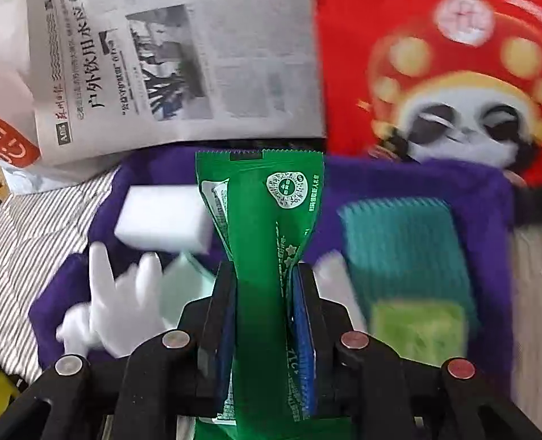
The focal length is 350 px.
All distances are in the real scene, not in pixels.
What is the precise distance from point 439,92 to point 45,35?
34.9cm

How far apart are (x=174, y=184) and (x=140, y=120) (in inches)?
2.78

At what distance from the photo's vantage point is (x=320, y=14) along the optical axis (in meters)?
0.204

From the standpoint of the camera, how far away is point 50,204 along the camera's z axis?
37.4cm

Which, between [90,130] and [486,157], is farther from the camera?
[90,130]

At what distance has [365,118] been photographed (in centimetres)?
25.8

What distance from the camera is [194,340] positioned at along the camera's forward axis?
79 mm

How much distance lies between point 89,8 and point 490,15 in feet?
1.030

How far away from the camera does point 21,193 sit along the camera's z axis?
0.392 metres

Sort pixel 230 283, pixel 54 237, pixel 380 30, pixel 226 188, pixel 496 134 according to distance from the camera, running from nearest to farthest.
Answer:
pixel 230 283 < pixel 226 188 < pixel 380 30 < pixel 496 134 < pixel 54 237

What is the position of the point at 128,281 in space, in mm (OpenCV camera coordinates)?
(-106, 48, 244)

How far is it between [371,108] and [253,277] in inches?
7.31

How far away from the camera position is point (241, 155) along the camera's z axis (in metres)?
0.146

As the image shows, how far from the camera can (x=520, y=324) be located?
208 mm

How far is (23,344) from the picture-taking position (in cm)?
26.8

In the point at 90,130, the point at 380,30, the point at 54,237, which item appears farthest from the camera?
the point at 54,237

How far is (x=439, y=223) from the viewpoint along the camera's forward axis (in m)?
0.249

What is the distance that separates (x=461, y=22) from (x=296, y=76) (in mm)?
129

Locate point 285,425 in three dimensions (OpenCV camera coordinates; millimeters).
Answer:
(4, 59, 88)

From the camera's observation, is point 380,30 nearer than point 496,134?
Yes

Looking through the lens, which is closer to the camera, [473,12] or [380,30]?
[473,12]

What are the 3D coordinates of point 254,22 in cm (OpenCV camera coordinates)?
(-1.1, -14.0, 22.0)

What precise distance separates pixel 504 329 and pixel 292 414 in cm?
17.2
